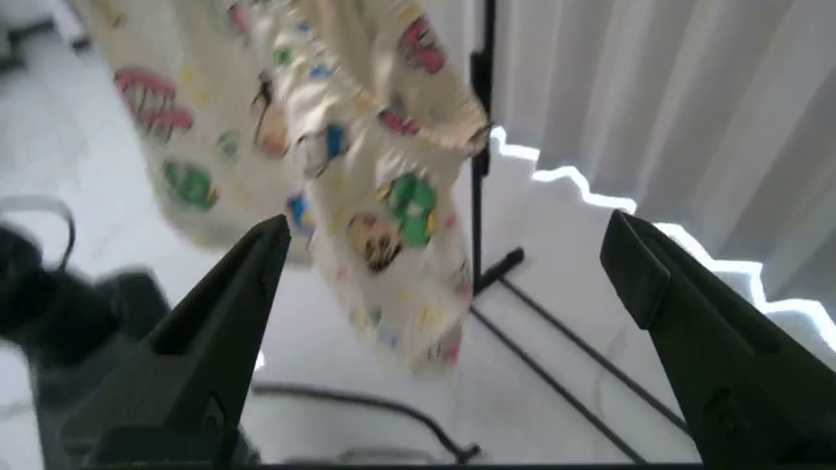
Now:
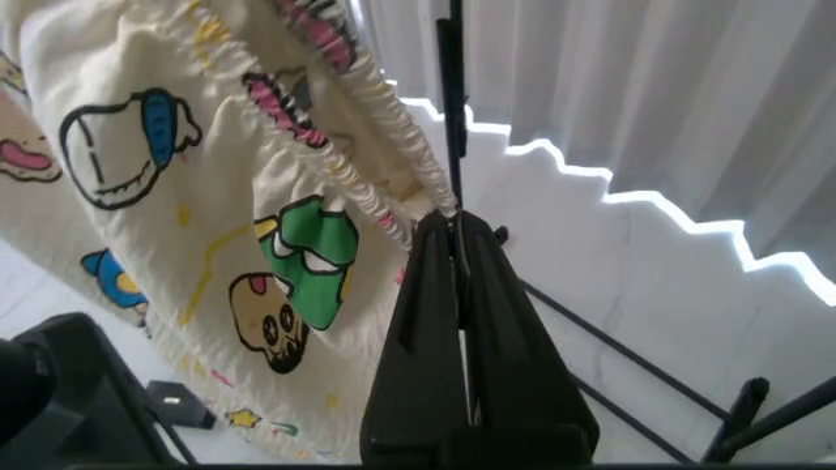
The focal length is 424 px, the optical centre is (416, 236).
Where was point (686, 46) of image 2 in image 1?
[711, 92]
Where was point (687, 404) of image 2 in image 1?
[683, 437]
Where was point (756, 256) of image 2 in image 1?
[769, 299]
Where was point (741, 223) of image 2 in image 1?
[758, 266]
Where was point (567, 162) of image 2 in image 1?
[592, 191]
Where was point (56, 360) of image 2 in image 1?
[125, 304]
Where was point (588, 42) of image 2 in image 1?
[618, 80]
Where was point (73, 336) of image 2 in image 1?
[139, 287]
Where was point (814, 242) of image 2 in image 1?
[830, 294]
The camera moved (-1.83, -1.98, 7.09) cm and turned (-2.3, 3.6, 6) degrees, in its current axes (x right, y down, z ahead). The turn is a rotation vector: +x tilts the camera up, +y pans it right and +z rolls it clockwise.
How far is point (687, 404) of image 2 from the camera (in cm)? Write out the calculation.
Match in image 1: (683, 437)
Lens distortion: small
With the camera's turn undone = (683, 437) rotated by (2.3, -3.6, -6) degrees = (661, 384)
Shift in x = 661 − 687 = -26 px
Pixels from centre = 661 − 416 = 245 px
Depth = (focal length × move right − pixels from centre × move ahead) / shift = (424 × (-1.83) − 245 × 7.09) / (-26) = (-775.92 − 1737.05) / (-26) = -2512.97 / (-26) = 96.7 cm
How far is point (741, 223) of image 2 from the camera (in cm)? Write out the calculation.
Match in image 1: (758, 266)
Lens distortion: small
With the camera's turn undone = (758, 266) rotated by (2.3, -3.6, -6) degrees = (716, 215)
Shift in x = 716 − 741 = -25 px
Pixels from centre = 716 − 416 = 300 px
Depth = (focal length × move right − pixels from centre × move ahead) / shift = (424 × (-1.83) − 300 × 7.09) / (-25) = (-775.92 − 2127) / (-25) = -2902.92 / (-25) = 116.1 cm
